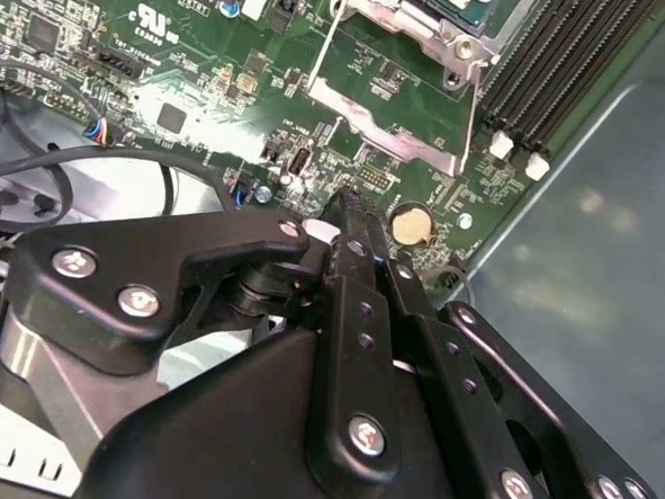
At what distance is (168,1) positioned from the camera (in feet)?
0.57

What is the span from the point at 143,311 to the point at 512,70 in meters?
0.18

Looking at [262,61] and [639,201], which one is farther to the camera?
[262,61]

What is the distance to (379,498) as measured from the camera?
2.45 inches

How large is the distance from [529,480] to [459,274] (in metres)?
0.17

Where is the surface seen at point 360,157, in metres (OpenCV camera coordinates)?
(0.013, -0.043, 0.208)

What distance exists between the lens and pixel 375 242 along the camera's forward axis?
0.468ft

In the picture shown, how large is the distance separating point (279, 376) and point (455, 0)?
0.531ft

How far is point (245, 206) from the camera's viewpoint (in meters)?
0.22

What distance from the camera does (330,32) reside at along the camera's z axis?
179mm

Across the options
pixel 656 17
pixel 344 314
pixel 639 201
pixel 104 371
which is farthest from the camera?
pixel 656 17

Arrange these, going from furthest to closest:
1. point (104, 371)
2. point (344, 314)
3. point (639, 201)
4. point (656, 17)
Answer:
point (656, 17) > point (639, 201) > point (344, 314) > point (104, 371)

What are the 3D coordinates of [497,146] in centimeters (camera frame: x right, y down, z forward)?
(7.0, -4.3, 18.9)

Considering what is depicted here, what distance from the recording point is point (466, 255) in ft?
0.78

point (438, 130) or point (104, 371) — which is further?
point (438, 130)

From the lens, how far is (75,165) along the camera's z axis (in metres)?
0.22

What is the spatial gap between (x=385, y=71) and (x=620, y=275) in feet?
0.39

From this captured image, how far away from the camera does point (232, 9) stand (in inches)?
6.63

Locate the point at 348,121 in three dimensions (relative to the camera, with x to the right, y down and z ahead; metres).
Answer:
(0.007, -0.057, 0.199)

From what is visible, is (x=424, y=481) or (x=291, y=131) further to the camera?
(x=291, y=131)

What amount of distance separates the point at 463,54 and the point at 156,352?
0.550 feet

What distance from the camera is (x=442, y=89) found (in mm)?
194

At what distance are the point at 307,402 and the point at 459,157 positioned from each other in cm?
16.6
